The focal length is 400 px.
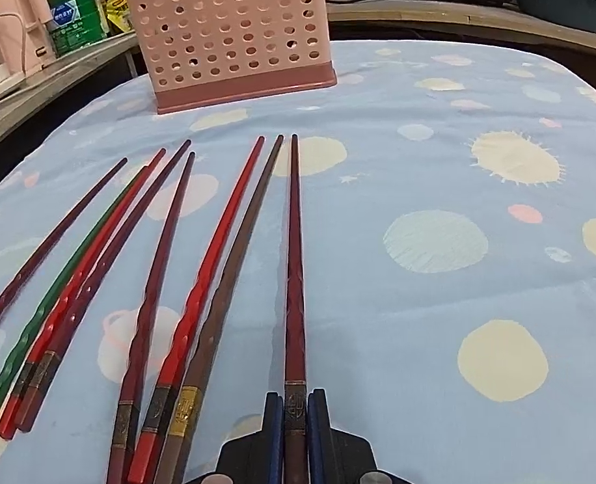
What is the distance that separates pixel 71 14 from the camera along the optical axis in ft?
2.170

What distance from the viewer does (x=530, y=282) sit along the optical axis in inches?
6.06

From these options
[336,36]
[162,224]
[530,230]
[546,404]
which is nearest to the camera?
[546,404]

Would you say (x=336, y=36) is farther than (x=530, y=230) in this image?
Yes

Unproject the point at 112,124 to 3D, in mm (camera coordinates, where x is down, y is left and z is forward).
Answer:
(-136, 202, 401)

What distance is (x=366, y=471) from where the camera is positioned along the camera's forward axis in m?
0.071

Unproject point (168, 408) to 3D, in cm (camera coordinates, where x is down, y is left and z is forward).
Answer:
(5.9, 4.7, 13.2)

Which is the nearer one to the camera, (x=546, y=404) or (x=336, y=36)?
(x=546, y=404)

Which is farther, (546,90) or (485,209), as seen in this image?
(546,90)

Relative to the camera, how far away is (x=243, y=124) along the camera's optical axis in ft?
1.002

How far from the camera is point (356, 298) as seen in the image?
0.533 feet

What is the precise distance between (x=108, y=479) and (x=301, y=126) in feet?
0.850

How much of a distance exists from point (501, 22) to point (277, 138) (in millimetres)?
538

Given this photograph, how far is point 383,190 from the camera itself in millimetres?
218

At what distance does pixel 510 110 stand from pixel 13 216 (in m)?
0.424

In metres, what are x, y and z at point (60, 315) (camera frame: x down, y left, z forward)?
(0.033, 0.122, 0.179)

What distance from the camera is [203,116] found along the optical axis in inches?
13.91

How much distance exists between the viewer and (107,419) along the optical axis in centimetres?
13.3

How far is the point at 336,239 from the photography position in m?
0.193

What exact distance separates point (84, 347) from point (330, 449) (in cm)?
13.5

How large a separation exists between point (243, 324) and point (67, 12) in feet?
2.836

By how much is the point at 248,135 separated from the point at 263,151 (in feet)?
0.111

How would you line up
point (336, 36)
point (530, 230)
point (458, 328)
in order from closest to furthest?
point (458, 328)
point (530, 230)
point (336, 36)
